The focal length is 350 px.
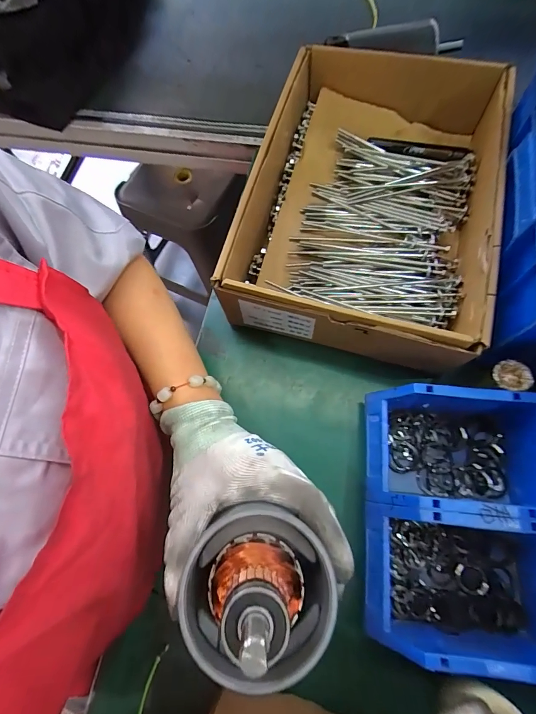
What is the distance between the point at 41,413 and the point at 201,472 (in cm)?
10.1

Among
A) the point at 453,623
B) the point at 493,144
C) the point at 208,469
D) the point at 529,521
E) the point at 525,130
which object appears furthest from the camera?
the point at 493,144

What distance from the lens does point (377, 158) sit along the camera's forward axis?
449 millimetres

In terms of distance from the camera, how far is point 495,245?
0.345 metres

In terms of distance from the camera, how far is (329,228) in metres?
0.420

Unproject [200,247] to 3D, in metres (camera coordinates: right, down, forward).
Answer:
(-0.176, -0.285, 0.917)

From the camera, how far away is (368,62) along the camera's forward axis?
465 mm

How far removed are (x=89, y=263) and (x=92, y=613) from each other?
8.95 inches

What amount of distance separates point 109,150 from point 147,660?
0.727 meters

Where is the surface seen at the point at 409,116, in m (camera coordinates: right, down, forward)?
(0.207, -0.352, 0.517)

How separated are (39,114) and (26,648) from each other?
0.740m

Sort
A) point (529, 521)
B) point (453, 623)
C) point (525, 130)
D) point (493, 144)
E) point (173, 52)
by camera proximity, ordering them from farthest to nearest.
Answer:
point (173, 52), point (493, 144), point (525, 130), point (453, 623), point (529, 521)

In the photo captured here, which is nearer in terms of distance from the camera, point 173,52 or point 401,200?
point 401,200

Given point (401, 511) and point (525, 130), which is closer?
point (401, 511)

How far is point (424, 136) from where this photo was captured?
18.92 inches

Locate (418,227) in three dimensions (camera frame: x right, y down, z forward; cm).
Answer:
(17.7, -15.3, 41.5)

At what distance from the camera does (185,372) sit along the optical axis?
0.309 meters

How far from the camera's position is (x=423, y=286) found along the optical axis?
15.31 inches

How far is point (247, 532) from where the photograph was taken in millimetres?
188

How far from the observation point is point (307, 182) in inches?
17.56

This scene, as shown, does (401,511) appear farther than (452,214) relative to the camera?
No

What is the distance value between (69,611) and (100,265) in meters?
0.223

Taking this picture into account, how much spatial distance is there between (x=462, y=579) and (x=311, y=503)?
23.0 cm
